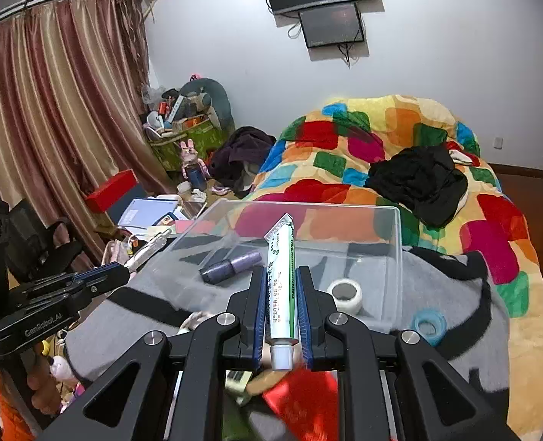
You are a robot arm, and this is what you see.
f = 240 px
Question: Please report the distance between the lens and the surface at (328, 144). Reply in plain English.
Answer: Measured from the camera, the surface at (328, 144) is 76.8 cm away.

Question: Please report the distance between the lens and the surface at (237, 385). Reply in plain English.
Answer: Measured from the camera, the surface at (237, 385) is 15.8 cm away.

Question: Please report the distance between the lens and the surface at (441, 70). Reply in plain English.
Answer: Measured from the camera, the surface at (441, 70) is 103.1 cm away.

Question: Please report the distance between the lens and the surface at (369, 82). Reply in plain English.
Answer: Measured from the camera, the surface at (369, 82) is 132.8 cm away.

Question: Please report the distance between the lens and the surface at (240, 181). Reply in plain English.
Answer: Measured from the camera, the surface at (240, 181) is 106.7 cm away.

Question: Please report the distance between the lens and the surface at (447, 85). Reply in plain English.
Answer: Measured from the camera, the surface at (447, 85) is 107.8 cm away.

